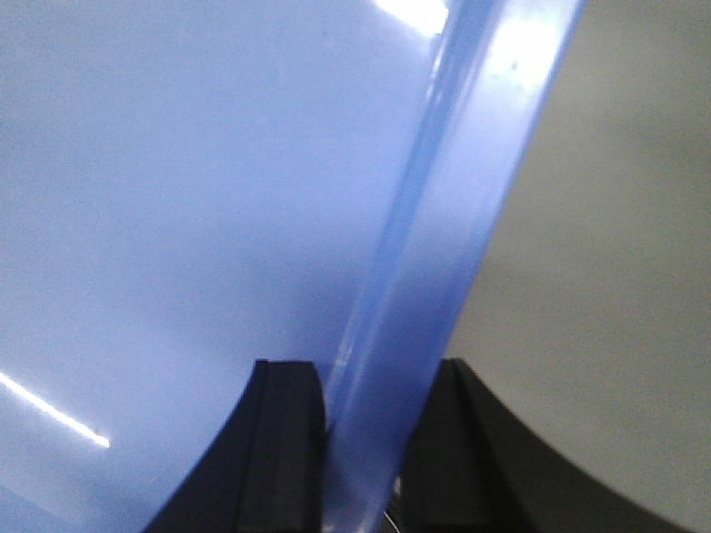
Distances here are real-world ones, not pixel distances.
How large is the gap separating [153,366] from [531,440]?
0.109m

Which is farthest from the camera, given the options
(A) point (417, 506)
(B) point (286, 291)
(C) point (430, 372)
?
(B) point (286, 291)

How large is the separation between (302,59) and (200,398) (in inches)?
3.75

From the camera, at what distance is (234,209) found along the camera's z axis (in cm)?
14.5

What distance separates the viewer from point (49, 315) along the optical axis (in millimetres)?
154

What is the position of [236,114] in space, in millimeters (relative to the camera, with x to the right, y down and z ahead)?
(-30, -34, 141)

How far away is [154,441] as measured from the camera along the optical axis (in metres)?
0.156

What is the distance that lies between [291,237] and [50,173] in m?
0.069

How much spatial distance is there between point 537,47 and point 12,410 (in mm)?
167

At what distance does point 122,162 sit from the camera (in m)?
0.148

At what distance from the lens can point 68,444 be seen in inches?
6.23

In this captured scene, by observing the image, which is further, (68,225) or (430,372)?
(68,225)

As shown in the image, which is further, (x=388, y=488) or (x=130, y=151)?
(x=130, y=151)

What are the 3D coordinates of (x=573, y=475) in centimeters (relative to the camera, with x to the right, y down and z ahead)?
(2.8, 2.9, 7.0)

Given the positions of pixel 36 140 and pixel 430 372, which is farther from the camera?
pixel 36 140

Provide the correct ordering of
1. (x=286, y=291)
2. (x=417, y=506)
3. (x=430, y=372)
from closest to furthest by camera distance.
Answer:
(x=417, y=506), (x=430, y=372), (x=286, y=291)

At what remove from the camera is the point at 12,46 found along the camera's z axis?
151 millimetres

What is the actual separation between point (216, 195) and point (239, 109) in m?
0.023

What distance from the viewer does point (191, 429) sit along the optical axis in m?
0.156

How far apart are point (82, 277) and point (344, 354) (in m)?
0.076

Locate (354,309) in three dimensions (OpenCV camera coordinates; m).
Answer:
(0.000, 0.016, 0.140)

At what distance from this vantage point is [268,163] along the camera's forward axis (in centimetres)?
14.2

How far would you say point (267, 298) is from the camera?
0.148 meters
